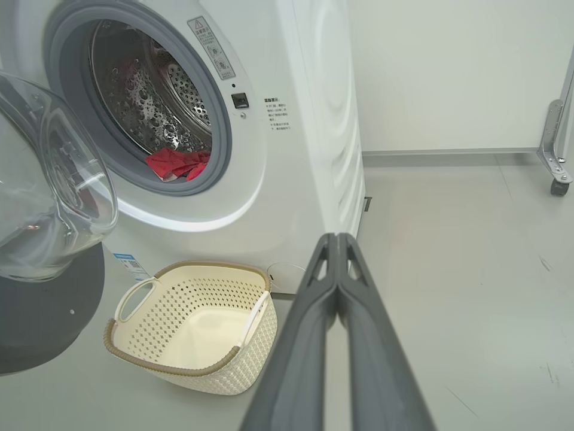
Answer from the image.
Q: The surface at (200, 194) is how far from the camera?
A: 61.8cm.
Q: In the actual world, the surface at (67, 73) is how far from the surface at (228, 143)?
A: 30.7cm.
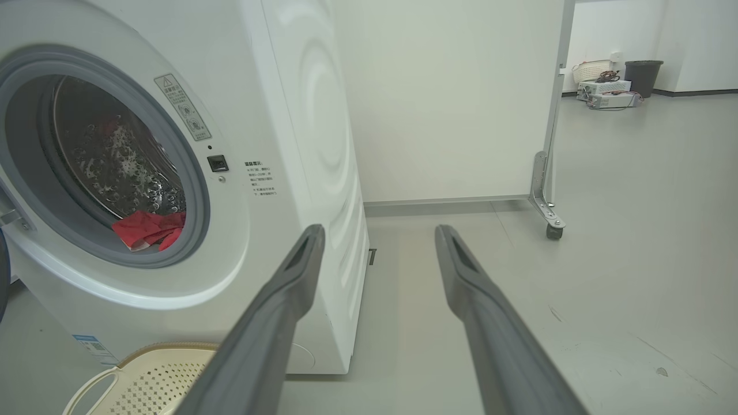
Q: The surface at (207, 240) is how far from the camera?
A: 44.1cm.
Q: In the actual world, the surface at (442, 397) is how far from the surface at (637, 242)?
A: 81.0cm.
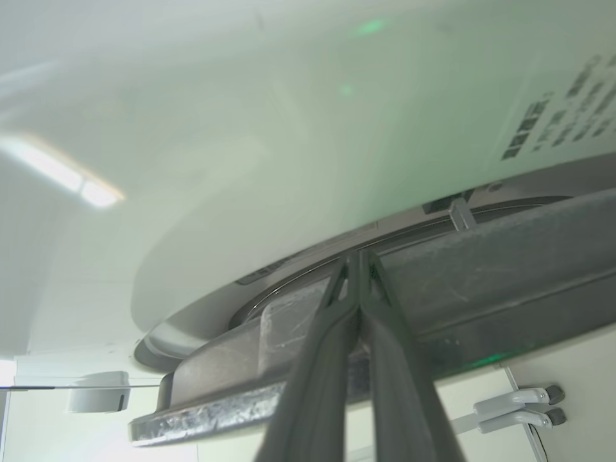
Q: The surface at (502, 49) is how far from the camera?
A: 7.3cm.
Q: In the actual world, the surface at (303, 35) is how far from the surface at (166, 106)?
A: 3.4cm.
